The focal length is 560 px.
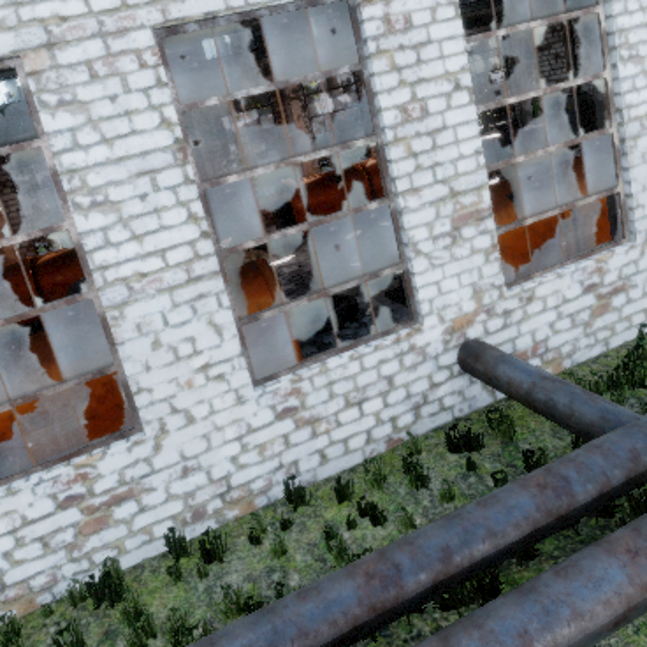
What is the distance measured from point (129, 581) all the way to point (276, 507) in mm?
2228

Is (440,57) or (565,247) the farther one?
(565,247)

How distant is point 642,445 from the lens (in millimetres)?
6619

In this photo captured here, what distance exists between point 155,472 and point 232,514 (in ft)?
4.59

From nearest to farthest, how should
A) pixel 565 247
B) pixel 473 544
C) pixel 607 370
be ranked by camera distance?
pixel 473 544
pixel 607 370
pixel 565 247

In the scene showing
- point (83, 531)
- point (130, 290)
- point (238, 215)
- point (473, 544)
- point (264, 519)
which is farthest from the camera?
point (238, 215)

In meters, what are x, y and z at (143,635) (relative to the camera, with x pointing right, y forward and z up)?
(-2.12, 6.98, -3.51)

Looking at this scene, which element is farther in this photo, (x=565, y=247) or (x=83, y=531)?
(x=565, y=247)

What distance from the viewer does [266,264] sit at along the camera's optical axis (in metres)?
11.6

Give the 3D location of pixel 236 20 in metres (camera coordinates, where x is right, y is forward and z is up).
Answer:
(-1.16, 6.88, 4.05)

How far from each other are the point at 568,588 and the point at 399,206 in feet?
16.9

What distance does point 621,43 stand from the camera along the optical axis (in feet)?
30.2

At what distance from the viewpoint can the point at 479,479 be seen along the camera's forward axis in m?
8.54

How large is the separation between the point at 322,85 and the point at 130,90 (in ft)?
138

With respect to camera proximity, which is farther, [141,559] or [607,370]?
[607,370]

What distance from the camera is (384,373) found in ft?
30.0

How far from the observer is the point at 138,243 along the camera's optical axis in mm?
7091

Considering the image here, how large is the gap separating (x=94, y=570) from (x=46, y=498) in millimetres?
1302

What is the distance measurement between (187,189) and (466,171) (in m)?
4.38

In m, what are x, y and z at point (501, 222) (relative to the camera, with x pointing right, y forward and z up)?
(4.00, 12.88, 2.38)

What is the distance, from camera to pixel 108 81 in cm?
638

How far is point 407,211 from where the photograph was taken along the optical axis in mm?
8505

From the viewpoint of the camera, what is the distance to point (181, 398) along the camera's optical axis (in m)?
7.94
